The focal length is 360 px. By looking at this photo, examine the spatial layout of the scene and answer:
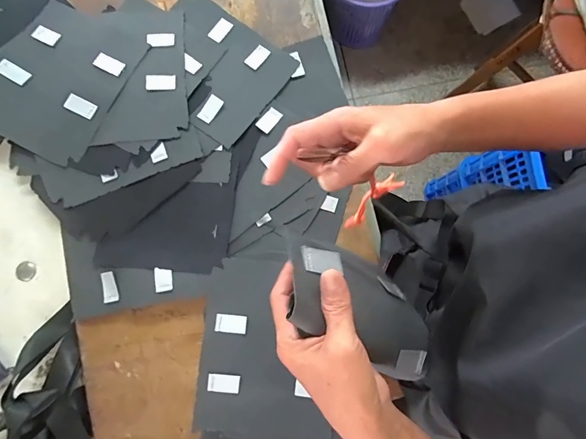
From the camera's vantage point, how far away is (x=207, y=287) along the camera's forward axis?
1.500 ft

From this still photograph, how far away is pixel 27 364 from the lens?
0.45 m

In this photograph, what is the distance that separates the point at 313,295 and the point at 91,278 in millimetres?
354

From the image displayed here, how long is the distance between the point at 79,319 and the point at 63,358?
61 millimetres

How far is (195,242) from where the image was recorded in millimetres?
475

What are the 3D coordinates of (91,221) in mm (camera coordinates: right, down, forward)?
(-257, 2, 485)

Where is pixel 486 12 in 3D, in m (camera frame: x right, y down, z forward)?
(0.764, -0.816, 1.329)

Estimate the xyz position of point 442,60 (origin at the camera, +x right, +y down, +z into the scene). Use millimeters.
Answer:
(585, -622, 1333)

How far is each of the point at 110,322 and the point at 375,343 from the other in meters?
0.35

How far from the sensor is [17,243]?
0.51 metres

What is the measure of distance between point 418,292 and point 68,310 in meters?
0.43

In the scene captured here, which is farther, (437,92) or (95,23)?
(437,92)

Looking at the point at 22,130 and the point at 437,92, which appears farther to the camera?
the point at 437,92

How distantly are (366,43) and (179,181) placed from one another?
1126mm

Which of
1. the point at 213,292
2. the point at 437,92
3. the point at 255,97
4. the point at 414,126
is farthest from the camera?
the point at 437,92

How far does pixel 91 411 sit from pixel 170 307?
15.4 cm

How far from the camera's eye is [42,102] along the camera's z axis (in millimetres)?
495

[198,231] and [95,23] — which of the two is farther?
[95,23]

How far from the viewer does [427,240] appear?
1.299 ft

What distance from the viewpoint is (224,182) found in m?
0.48

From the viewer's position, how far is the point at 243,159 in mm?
486

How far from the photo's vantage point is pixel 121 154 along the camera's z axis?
48.4 cm

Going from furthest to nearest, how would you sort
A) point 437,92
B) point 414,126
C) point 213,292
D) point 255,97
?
point 437,92 > point 255,97 > point 213,292 > point 414,126
